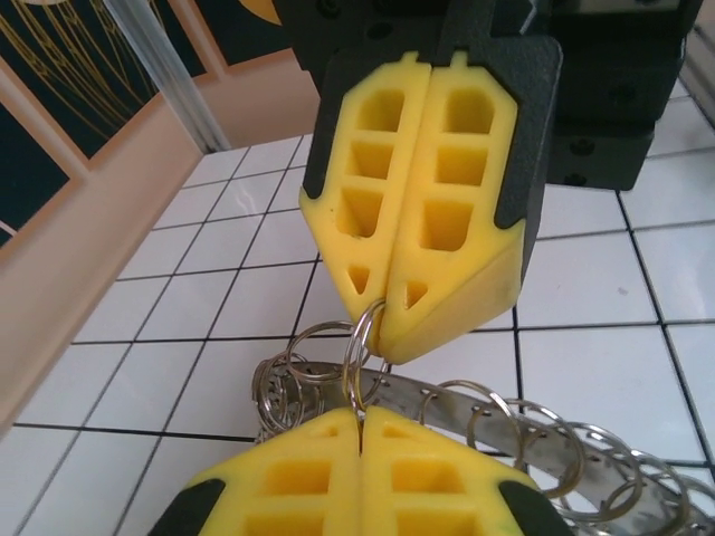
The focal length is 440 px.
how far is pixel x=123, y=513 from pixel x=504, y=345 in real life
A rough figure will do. Approximately 0.33 metres.
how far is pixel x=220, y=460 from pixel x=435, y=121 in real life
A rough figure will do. Approximately 0.34 metres.
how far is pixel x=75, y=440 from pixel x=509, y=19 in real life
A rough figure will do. Approximately 0.49 metres.
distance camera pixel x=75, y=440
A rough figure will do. Pixel x=75, y=440 sits about 0.41 metres away.
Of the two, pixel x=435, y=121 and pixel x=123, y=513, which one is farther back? That's pixel x=123, y=513.
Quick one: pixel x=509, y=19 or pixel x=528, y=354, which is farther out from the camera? Pixel x=528, y=354 is the more distant one.
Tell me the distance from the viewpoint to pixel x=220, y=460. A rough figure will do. The camera is 0.35 metres from pixel x=220, y=460.
